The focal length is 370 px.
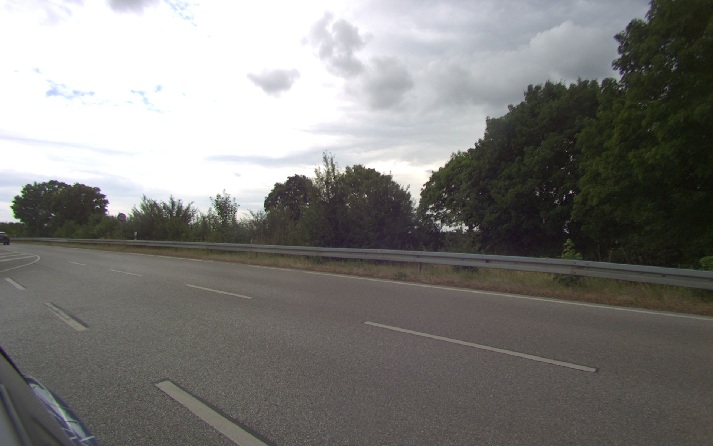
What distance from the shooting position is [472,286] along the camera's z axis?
8625 millimetres

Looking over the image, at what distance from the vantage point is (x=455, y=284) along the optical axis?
9.04m

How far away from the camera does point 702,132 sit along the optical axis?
8.19 meters

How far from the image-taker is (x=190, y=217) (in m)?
25.7

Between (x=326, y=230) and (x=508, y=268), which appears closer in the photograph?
(x=508, y=268)

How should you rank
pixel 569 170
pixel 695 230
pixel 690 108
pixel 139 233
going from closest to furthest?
pixel 690 108, pixel 695 230, pixel 569 170, pixel 139 233

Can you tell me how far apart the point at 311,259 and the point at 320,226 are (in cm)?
152

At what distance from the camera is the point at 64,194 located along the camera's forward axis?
54.6 m

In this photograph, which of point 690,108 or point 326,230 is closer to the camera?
point 690,108

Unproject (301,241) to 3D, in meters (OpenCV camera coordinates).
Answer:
(-2.30, 0.88, 17.13)

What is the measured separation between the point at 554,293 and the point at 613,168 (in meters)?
6.38

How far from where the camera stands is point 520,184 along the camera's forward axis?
64.3 feet

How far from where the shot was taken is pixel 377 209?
45.3 ft

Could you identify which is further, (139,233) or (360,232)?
(139,233)

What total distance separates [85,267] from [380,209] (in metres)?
12.3

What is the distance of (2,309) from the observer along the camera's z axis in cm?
710

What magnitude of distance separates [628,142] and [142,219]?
1150 inches

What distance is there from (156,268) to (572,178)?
19122 mm

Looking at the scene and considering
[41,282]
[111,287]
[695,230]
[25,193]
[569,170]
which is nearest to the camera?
[111,287]

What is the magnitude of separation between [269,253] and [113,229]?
20.9m

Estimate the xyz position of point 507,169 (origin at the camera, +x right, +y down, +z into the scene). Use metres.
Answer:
(8.85, -2.87, 20.92)

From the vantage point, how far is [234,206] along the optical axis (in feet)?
72.4

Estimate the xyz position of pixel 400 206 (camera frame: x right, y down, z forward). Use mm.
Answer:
(1870, -572, 13868)
